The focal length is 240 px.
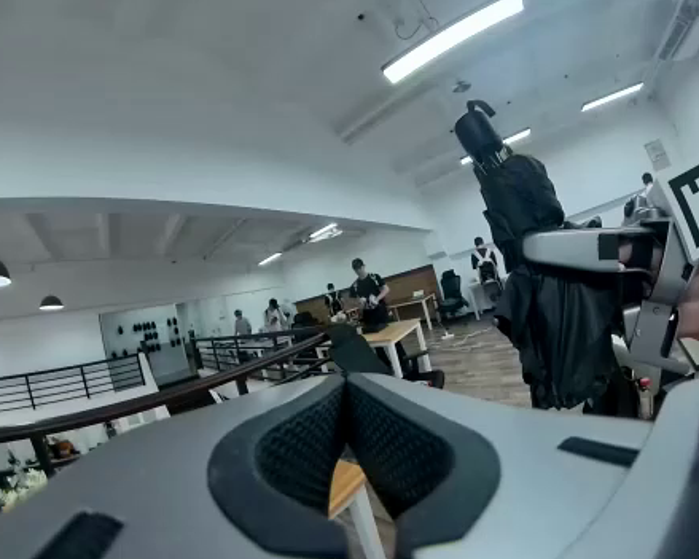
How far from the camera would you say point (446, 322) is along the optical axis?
5356mm

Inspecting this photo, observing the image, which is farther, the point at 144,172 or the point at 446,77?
the point at 446,77

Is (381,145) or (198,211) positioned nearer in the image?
(198,211)

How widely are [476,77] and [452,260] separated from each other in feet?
12.45

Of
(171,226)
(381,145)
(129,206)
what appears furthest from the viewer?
(171,226)

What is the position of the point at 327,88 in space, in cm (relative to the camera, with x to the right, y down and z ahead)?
(-24.4, -225.6, 231.7)

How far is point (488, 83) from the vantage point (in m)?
2.55

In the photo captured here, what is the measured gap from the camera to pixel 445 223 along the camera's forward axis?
5.30 m

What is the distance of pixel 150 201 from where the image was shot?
1194 mm

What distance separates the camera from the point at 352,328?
2296 millimetres

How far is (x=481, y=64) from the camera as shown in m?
2.18

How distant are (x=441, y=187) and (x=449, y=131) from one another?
1.60 metres

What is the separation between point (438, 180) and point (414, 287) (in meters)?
2.68

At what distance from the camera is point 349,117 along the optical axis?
9.491ft

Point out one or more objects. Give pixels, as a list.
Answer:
- umbrella [545, 295]
- table [346, 489]

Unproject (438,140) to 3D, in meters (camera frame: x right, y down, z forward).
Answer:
(1.710, -2.581, 3.945)

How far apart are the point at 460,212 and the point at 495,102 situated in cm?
246.3

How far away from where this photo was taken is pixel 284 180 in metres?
2.15
